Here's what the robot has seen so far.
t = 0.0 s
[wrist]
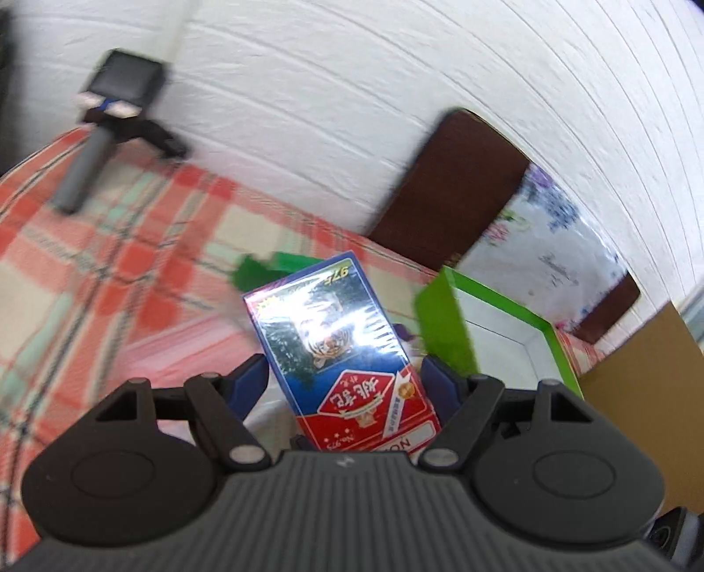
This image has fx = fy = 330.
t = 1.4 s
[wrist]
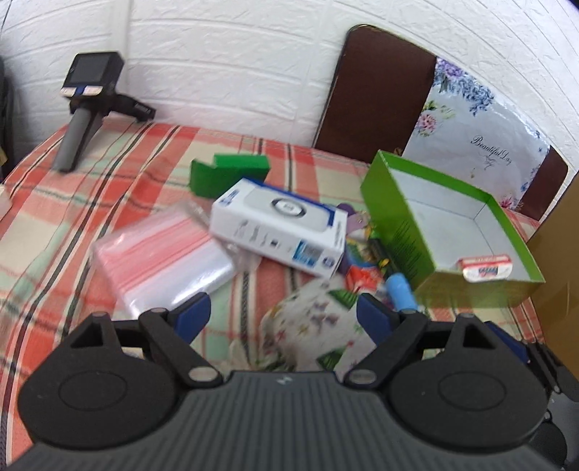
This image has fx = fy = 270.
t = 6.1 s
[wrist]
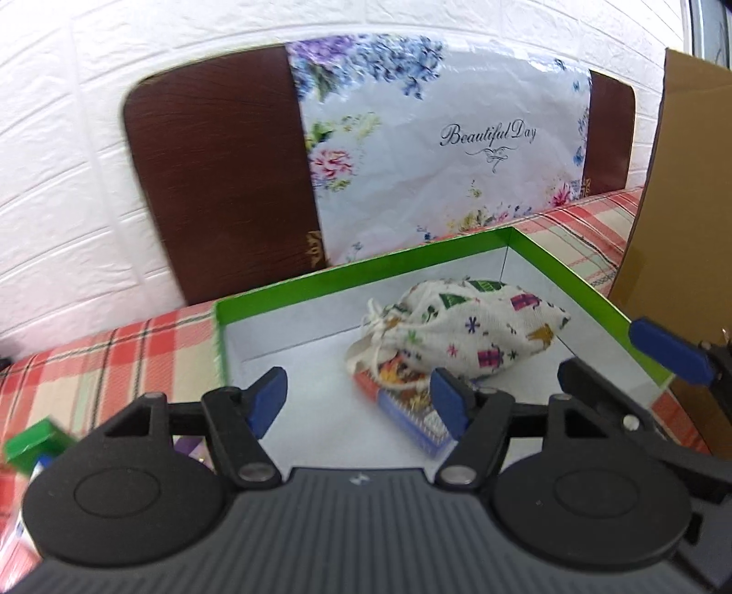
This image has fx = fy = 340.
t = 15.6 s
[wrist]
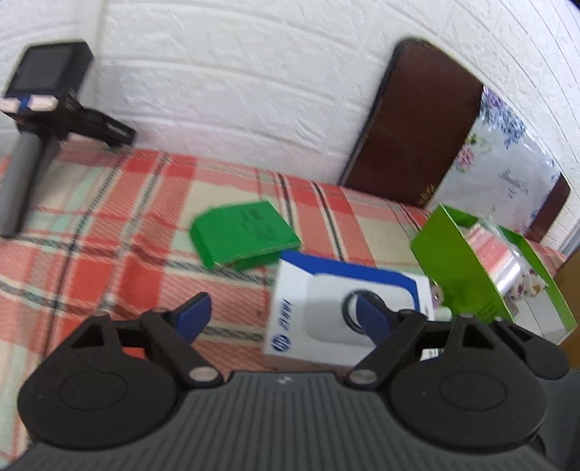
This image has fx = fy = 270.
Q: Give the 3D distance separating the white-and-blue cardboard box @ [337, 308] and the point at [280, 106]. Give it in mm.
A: 260 mm
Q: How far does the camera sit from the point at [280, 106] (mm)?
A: 313 mm
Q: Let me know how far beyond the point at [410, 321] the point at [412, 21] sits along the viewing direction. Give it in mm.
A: 152 mm
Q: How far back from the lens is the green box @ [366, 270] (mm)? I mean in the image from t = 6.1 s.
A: 269 mm
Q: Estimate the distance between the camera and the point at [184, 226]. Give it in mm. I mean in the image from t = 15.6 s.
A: 222 mm
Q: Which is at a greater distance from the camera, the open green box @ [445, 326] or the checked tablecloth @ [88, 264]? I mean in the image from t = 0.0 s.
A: The open green box
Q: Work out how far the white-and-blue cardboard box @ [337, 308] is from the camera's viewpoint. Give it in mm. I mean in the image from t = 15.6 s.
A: 159 mm
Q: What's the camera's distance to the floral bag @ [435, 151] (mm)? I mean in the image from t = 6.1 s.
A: 360 mm
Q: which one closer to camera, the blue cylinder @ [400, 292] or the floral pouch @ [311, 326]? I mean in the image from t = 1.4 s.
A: The floral pouch
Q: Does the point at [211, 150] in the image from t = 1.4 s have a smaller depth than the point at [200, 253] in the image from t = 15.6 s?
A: No
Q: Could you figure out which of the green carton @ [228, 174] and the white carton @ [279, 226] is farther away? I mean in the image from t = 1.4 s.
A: The green carton
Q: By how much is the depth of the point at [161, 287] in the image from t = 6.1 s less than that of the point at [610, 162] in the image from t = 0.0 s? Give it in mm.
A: 81 mm
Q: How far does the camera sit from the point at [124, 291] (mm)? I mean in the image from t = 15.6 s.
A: 153 mm
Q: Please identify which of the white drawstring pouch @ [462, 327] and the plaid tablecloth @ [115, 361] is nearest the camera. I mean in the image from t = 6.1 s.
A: The white drawstring pouch
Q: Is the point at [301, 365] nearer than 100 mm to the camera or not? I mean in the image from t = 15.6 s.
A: No
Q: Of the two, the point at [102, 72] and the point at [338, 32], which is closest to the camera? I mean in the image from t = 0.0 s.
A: The point at [102, 72]
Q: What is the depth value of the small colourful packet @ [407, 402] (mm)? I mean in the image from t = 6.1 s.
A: 221 mm
